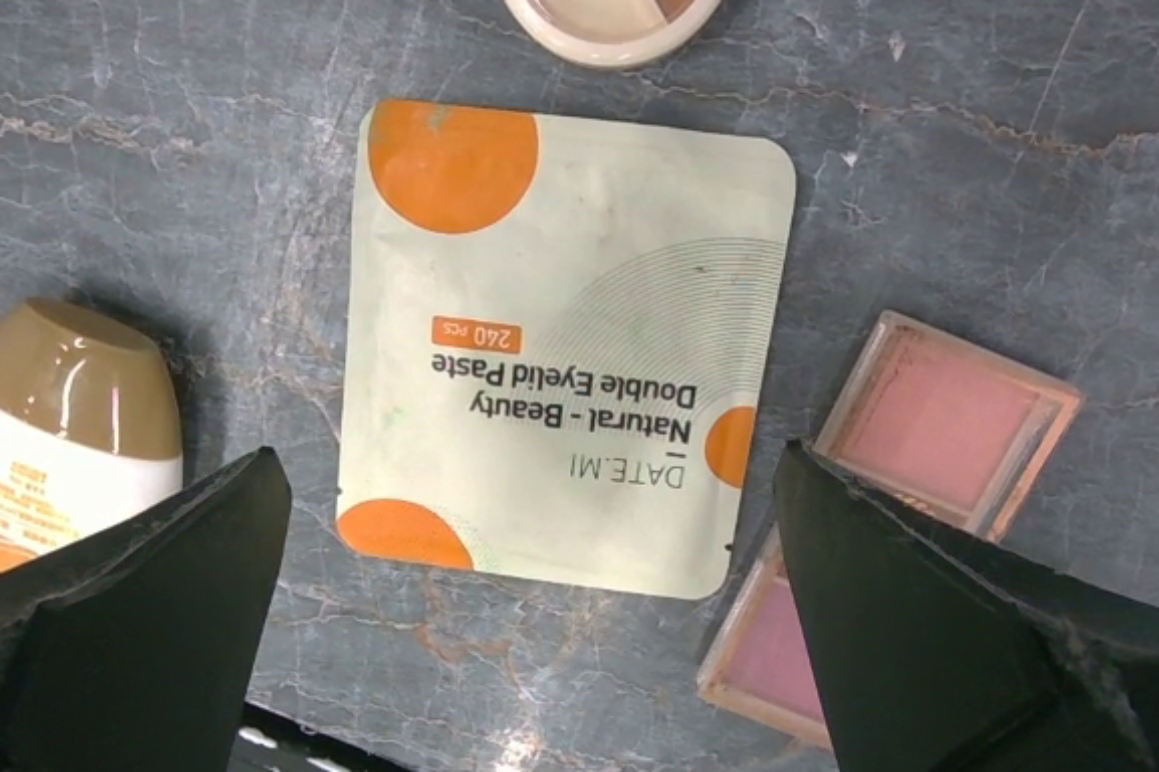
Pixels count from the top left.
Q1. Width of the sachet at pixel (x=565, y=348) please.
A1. 3.9 inches

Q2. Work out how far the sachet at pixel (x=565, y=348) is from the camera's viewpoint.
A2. 8.0 inches

